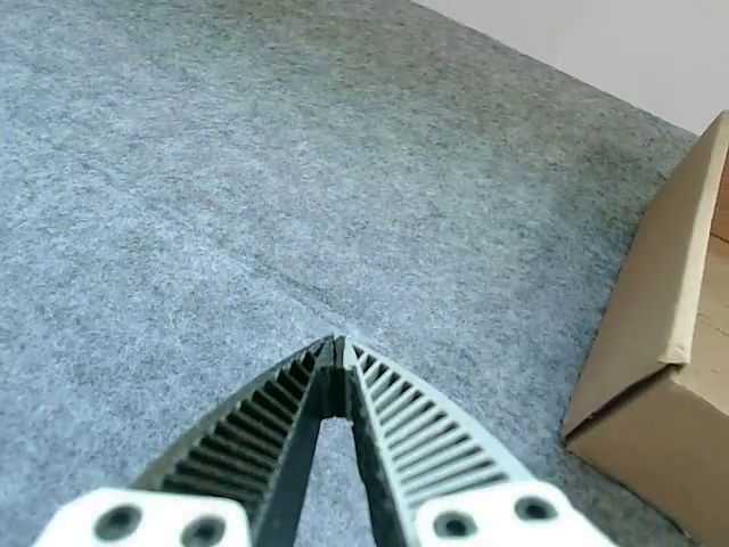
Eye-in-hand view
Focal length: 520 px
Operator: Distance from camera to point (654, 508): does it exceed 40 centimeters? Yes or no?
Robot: No.
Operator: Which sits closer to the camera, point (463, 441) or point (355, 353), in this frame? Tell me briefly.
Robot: Point (463, 441), it seems.
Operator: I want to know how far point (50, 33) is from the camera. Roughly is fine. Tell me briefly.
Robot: Estimated at 27 centimeters.
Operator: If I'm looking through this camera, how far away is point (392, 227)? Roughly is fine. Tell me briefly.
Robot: Roughly 23 centimeters.
